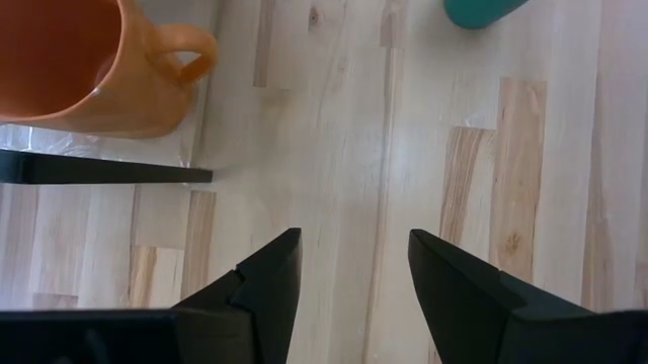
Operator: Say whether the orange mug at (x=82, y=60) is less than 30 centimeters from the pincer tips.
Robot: Yes.
